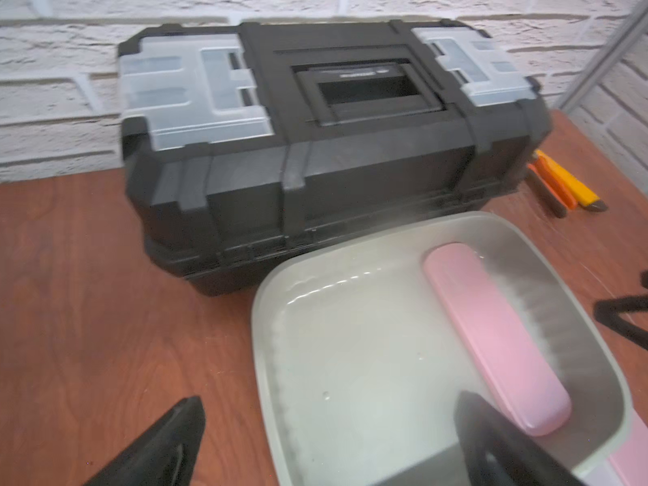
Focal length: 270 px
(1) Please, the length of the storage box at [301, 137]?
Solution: about 14.5 inches
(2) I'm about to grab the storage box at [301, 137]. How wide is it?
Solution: about 8.3 inches
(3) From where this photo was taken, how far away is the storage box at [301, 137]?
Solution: about 8.0 inches
